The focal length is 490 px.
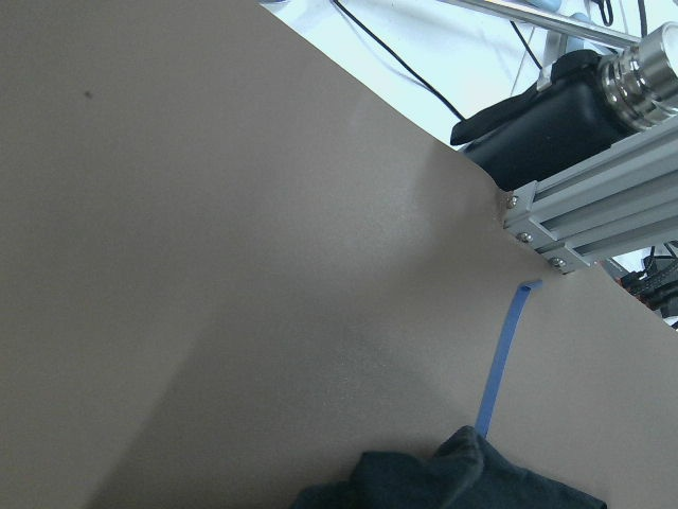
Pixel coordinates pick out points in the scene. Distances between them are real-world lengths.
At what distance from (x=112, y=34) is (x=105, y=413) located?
0.614 ft

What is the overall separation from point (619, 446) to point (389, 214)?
23.0 centimetres

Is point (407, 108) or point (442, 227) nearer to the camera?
point (442, 227)

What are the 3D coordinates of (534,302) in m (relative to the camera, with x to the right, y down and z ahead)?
(0.134, 0.031, 0.339)

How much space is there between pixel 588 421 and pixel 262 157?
27.6 cm

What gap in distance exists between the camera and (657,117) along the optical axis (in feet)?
0.934

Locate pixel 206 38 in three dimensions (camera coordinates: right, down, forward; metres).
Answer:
(-0.075, -0.123, 0.278)

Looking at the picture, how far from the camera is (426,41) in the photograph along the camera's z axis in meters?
0.517

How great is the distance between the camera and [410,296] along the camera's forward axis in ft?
0.966

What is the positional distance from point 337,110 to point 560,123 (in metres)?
0.143

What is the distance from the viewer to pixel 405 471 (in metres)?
0.255

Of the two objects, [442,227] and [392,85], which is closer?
[442,227]

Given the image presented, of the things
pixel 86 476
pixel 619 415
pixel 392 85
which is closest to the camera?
pixel 86 476

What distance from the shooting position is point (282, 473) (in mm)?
233

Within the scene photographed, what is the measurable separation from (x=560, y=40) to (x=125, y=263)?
0.599m

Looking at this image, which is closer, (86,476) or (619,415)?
(86,476)

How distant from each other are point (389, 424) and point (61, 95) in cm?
23.3

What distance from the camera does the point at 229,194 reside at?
0.852 ft

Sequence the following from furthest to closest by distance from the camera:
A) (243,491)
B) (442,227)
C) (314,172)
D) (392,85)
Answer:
(392,85) > (442,227) > (314,172) > (243,491)

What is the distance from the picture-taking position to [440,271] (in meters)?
0.309

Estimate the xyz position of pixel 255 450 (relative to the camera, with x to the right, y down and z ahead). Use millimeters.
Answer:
(-39, 90, 231)

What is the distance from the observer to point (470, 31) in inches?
21.81

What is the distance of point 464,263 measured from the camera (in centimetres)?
32.0
